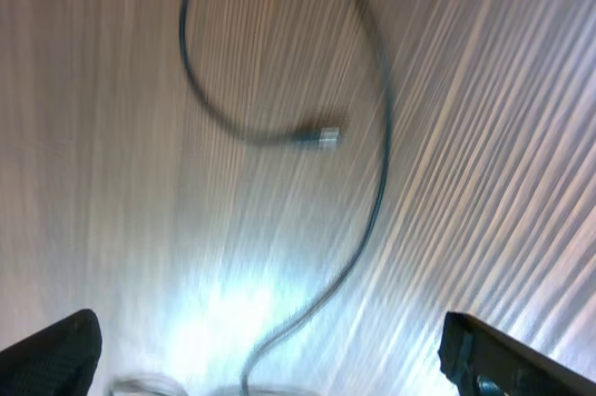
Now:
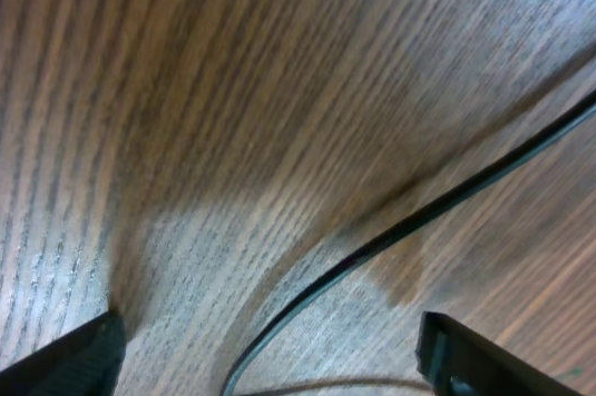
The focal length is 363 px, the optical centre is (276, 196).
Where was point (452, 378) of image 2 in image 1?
on the gripper
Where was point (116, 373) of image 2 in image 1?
on the gripper
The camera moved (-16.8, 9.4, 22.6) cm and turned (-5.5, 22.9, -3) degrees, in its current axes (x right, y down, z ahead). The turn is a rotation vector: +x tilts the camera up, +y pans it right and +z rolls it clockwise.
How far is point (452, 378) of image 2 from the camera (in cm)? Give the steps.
Match in image 1: it moves with the camera, so can't triangulate
Estimated depth ~ 8.0 cm
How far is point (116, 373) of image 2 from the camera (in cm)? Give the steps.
Match in image 1: it moves with the camera, so can't triangulate
Estimated depth ~ 8.9 cm
